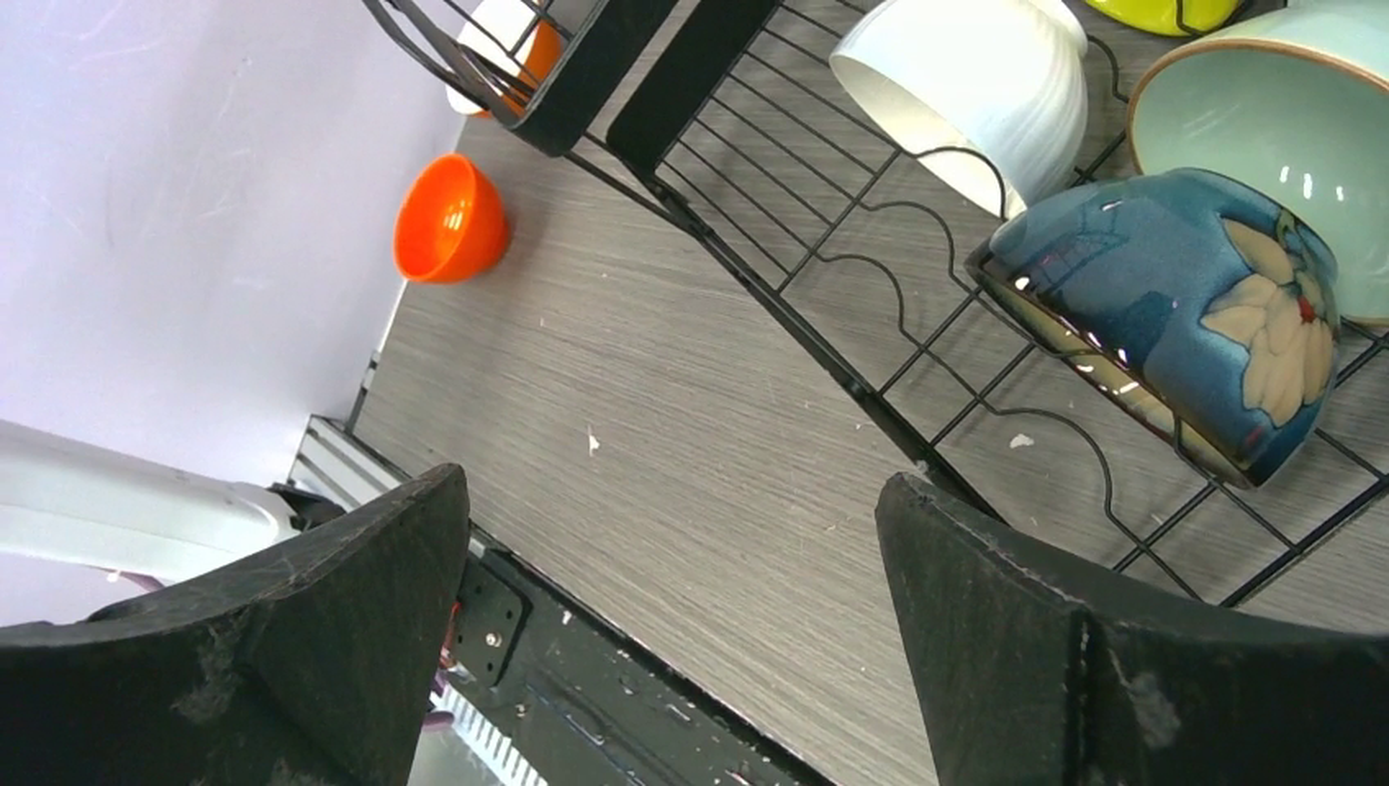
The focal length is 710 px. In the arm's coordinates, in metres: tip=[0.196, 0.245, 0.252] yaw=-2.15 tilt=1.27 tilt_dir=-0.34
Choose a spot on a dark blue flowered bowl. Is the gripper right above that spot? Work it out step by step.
Dark blue flowered bowl: pixel (1165, 277)
Going straight down, the gripper lands at: (988, 567)
Gap right in the picture ≈ 0.092 m
Gap up in the picture ≈ 0.069 m
Picture right, in the arm's axes = (cos(yaw), sin(yaw)) = (cos(-2.15), sin(-2.15)) = (-0.547, -0.837)
Picture up, in the arm's axes = (-sin(yaw), cos(yaw)) = (0.837, -0.547)
Move = gap right * picture right + gap up * picture up = 0.092 * (-0.547, -0.837) + 0.069 * (0.837, -0.547) = (0.007, -0.115) m
Goal = tip + move = (0.196, 0.245) + (0.007, -0.115) = (0.203, 0.130) m
Distance to move = sqrt(0.007^2 + (-0.115)^2) = 0.115 m
Lined up (within 0.02 m)? 0.115 >= 0.02, so no
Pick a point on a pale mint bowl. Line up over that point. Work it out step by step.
Pale mint bowl: pixel (1260, 102)
Going straight down, the gripper lands at: (988, 567)
Gap right in the picture ≈ 0.130 m
Gap up in the picture ≈ 0.141 m
Picture right, in the arm's axes = (cos(yaw), sin(yaw)) = (cos(-2.15), sin(-2.15)) = (-0.547, -0.837)
Picture up, in the arm's axes = (-sin(yaw), cos(yaw)) = (0.837, -0.547)
Move = gap right * picture right + gap up * picture up = 0.130 * (-0.547, -0.837) + 0.141 * (0.837, -0.547) = (0.047, -0.186) m
Goal = tip + move = (0.196, 0.245) + (0.047, -0.186) = (0.243, 0.059) m
Distance to move = sqrt(0.047^2 + (-0.186)^2) = 0.192 m
Lined up before the move (within 0.02 m)? 0.192 >= 0.02, so no
